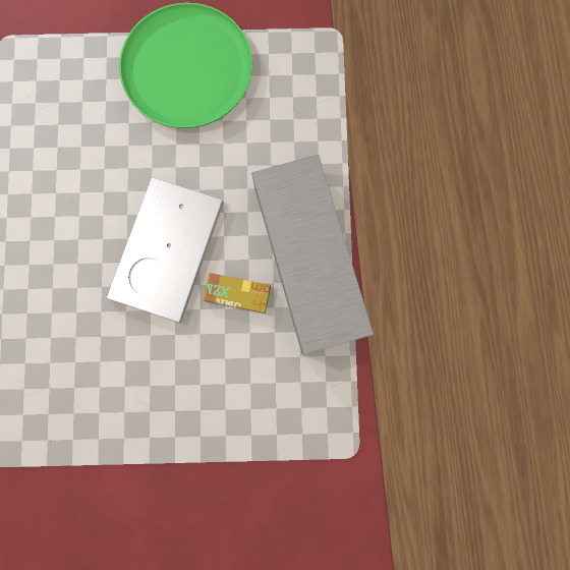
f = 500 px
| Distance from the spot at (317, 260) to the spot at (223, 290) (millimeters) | 115 |
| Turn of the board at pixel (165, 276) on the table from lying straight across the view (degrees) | 72 |
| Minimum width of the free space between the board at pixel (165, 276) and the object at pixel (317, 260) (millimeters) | 40 |
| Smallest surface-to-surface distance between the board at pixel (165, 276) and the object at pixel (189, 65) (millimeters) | 64 |
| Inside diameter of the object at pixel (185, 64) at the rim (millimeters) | 154 |
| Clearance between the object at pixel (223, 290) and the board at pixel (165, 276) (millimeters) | 14 |
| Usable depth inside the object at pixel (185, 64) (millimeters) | 11 |
